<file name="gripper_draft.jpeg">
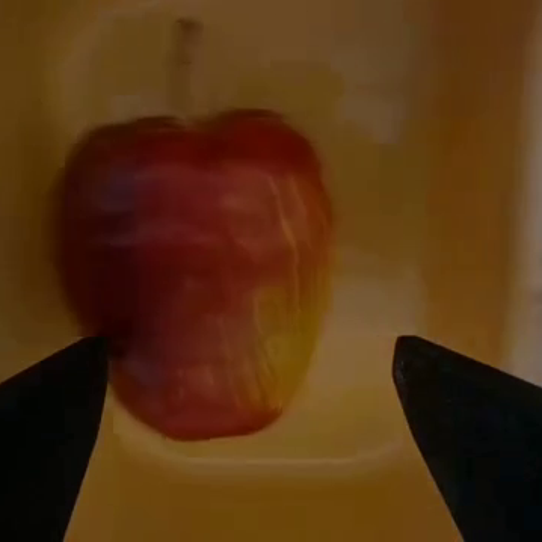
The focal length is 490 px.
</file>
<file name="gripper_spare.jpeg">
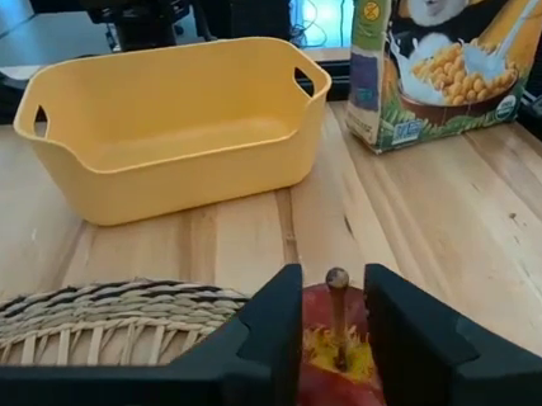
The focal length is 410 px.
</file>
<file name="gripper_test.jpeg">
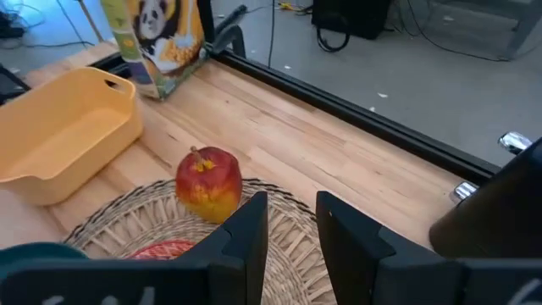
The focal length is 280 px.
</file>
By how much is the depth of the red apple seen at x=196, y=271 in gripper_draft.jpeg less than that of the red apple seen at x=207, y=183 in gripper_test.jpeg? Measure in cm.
18.1 cm
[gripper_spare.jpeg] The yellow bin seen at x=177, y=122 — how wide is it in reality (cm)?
18.1 cm
